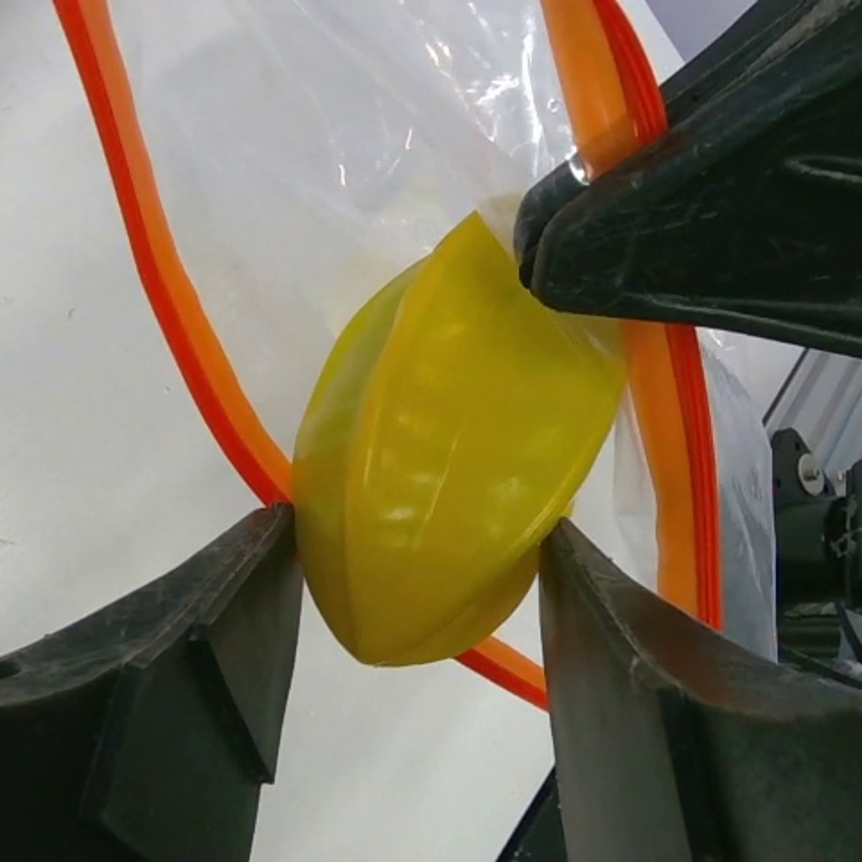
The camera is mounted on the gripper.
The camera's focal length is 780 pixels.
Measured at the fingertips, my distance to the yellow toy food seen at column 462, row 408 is 35 millimetres.
